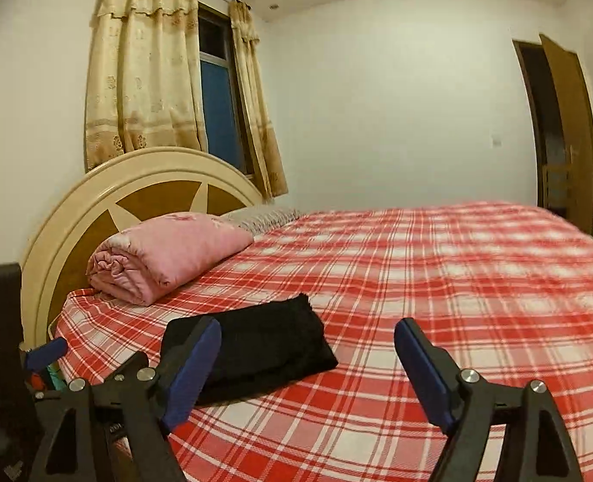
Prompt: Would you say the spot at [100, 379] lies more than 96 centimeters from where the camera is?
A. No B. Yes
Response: A

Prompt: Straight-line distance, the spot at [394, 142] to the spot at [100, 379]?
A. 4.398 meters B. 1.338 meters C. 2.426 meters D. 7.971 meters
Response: C

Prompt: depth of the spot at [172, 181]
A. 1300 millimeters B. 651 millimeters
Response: A

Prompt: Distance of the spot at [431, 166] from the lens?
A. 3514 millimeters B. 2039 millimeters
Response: B

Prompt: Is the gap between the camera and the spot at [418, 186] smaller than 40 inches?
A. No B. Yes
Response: A

